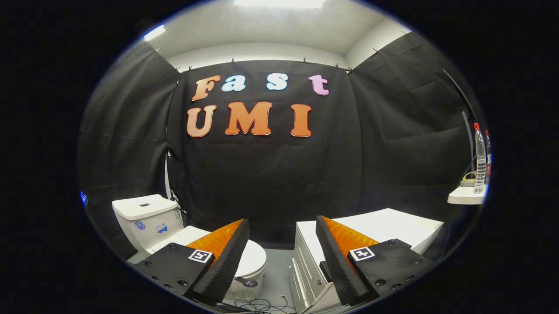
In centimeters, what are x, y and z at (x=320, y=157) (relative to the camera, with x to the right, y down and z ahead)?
(29.5, -4.8, 110.9)

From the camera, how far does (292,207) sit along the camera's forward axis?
111.2 centimetres

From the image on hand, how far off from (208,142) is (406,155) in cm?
153.1

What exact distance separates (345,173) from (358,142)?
12.97 inches

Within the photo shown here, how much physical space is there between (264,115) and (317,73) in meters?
0.75

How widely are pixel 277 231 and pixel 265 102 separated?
1281 mm

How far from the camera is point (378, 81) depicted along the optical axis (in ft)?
2.67

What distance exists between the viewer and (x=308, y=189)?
1.11 meters

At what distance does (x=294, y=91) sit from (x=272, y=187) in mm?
954

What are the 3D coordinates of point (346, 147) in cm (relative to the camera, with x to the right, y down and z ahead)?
(52.1, -14.6, 110.2)

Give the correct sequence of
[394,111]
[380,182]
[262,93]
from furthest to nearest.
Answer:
1. [262,93]
2. [380,182]
3. [394,111]

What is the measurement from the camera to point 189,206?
116.8 cm

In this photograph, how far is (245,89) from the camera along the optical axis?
109.6cm

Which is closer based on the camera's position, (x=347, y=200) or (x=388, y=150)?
(x=388, y=150)

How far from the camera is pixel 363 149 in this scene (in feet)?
3.57

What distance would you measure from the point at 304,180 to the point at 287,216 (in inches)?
15.13

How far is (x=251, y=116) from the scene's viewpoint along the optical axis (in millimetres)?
1086

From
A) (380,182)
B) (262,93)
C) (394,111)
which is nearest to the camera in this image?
(394,111)

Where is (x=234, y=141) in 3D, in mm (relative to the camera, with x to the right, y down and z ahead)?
(-393, -194, 1094)

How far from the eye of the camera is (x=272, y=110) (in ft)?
3.60

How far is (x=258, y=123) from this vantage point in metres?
1.09

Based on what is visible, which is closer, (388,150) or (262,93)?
(388,150)

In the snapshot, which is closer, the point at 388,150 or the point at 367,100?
the point at 388,150
